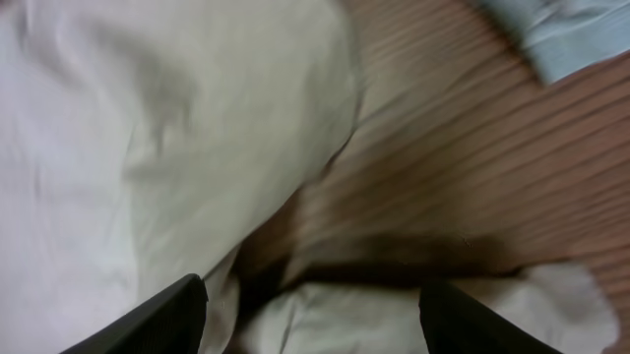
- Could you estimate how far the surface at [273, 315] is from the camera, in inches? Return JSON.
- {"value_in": 8.9}
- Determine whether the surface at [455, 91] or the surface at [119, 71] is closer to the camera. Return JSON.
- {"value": "surface at [455, 91]"}
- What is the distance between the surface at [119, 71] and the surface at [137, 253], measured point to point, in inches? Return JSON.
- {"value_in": 5.3}
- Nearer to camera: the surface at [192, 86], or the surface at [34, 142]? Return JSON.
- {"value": "surface at [192, 86]"}
